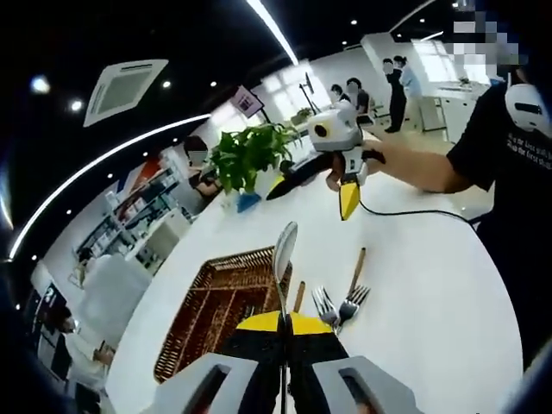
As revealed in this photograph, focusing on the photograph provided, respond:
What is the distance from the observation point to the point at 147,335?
0.392m

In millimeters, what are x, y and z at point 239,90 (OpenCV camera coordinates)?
(-493, -1417, 1498)

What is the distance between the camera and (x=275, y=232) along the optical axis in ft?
1.680

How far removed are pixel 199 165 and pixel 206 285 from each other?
1.286 metres

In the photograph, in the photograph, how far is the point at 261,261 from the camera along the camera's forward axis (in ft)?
1.318

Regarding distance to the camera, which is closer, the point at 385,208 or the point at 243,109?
the point at 385,208

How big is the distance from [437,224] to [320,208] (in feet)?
1.029

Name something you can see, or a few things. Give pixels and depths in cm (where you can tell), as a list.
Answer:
- white table [414,276]: 22.1 cm
- potted plant [246,155]: 59.3 cm
- spoon [283,254]

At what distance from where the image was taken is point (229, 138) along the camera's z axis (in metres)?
0.673

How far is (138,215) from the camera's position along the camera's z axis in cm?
311.8

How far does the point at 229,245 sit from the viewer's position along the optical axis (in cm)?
58.8

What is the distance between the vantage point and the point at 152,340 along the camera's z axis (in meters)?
0.366

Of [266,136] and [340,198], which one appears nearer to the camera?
[340,198]

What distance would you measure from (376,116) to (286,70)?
2.552 metres

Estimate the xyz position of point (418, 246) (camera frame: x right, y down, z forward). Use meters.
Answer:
(0.232, 0.039, 0.255)

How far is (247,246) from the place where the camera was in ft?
1.718

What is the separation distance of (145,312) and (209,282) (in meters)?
0.428

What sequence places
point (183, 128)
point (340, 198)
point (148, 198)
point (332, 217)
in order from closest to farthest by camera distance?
1. point (340, 198)
2. point (332, 217)
3. point (148, 198)
4. point (183, 128)
